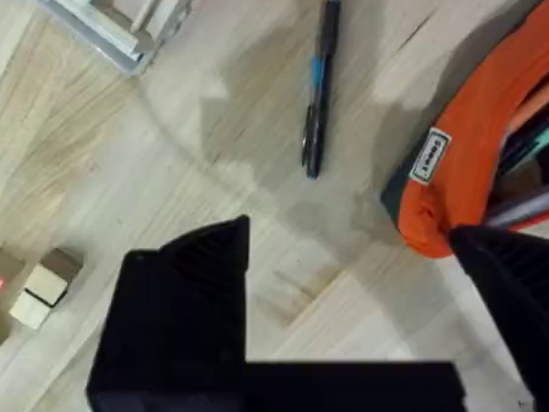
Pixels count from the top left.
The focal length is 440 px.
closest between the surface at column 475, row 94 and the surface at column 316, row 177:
surface at column 475, row 94
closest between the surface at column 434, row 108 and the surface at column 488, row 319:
surface at column 434, row 108
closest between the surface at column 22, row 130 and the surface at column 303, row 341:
surface at column 22, row 130
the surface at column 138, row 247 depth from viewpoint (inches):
15.1
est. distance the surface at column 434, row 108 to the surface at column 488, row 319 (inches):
7.7
